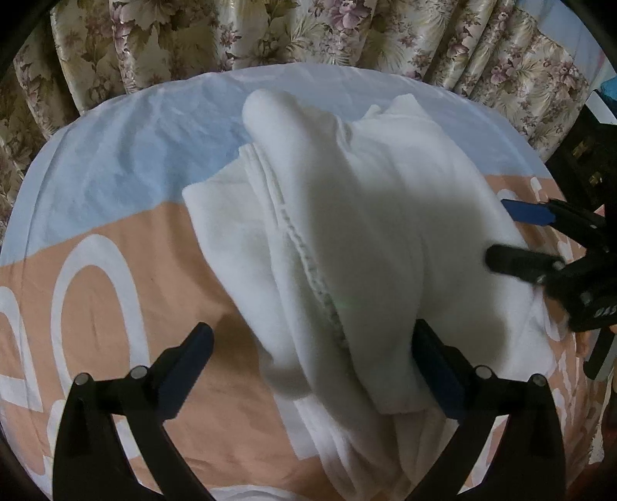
Operator: Depth to the point at (x=274, y=456), please. In mm, please.
Robot: The depth is 91 millimeters.
Operator: Does the gap between the lens and the point at (x=150, y=102) exceed 96 millimeters?
Robot: yes
Operator: Depth reading at the point at (x=306, y=207) (mm)?
Robot: About 85 millimeters from the camera.
Operator: depth from camera for the point at (x=331, y=233)
In mm, please.
Robot: 86 millimeters, roughly.
Operator: Work out which of the point at (x=146, y=179) and the point at (x=288, y=161) is closer to the camera.
Robot: That would be the point at (x=288, y=161).
